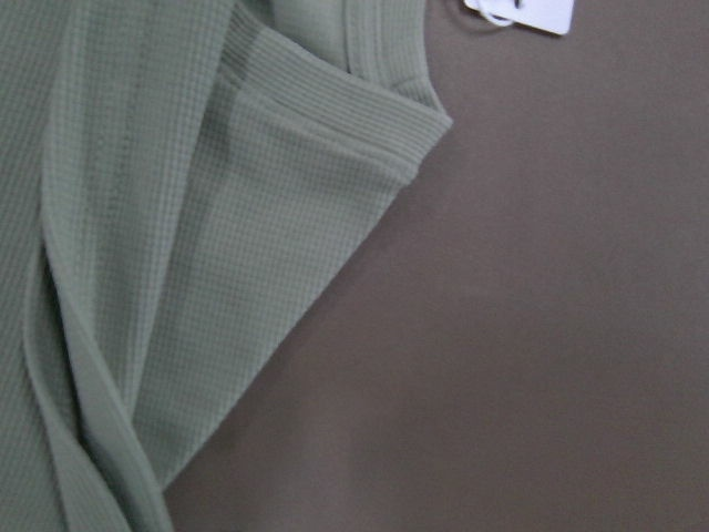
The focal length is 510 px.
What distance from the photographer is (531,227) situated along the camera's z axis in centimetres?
18.0

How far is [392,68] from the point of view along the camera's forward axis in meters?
0.164

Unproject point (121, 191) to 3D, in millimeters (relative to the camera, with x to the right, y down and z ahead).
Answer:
(-69, -21, 150)

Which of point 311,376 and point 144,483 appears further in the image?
point 311,376

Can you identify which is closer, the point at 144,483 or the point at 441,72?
the point at 144,483

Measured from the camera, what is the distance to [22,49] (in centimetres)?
14.4

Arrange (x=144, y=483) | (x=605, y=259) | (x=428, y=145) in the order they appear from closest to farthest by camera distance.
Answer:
(x=144, y=483)
(x=428, y=145)
(x=605, y=259)

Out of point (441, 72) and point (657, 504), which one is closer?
point (441, 72)

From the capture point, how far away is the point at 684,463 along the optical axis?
197mm

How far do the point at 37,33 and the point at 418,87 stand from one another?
113 mm

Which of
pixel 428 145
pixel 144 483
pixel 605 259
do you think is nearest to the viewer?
pixel 144 483

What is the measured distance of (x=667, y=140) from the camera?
189mm

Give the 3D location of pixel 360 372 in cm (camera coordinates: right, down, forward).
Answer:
(0.2, 3.6, 17.1)

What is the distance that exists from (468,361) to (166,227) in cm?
10.8

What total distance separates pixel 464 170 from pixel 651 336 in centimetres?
9.6

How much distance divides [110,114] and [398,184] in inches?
3.43

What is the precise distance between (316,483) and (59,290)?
0.325 ft

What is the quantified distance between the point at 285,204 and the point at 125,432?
0.079m

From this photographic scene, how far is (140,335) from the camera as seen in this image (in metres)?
0.151

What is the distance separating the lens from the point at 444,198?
174 millimetres

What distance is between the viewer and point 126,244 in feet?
0.492

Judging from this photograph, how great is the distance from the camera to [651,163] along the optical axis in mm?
188

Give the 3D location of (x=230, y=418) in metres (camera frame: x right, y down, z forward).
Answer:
(-0.040, 0.049, 0.163)
